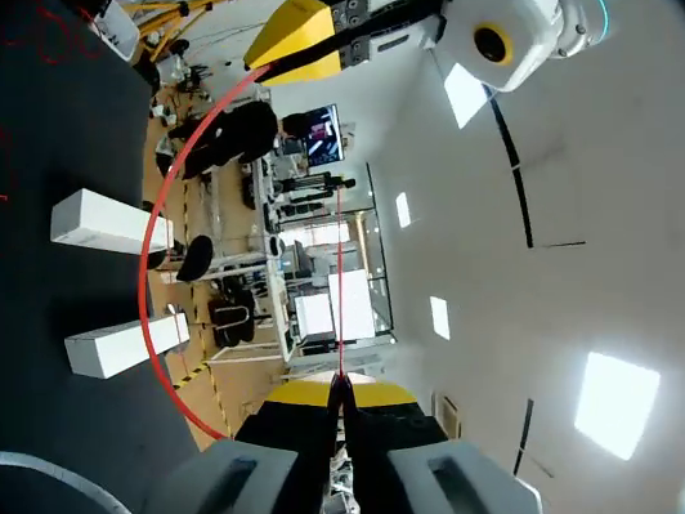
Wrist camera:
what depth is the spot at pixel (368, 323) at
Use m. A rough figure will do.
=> The spot at pixel (368, 323) is at a depth of 2.3 m.
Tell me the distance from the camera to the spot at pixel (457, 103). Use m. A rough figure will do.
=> From the lens, the spot at pixel (457, 103) is about 2.2 m away.
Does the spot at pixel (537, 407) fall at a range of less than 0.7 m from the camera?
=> No
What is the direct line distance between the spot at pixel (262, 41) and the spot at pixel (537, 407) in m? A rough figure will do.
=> The 3D distance between the spot at pixel (262, 41) and the spot at pixel (537, 407) comes to 2.5 m.
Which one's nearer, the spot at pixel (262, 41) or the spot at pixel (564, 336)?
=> In the depth comparison of the spot at pixel (262, 41) and the spot at pixel (564, 336), the closer one is the spot at pixel (262, 41).
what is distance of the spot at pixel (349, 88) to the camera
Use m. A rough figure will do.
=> The range from the camera to the spot at pixel (349, 88) is 3.2 m.
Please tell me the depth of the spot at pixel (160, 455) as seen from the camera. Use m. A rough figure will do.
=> The camera's distance to the spot at pixel (160, 455) comes out to 0.4 m.
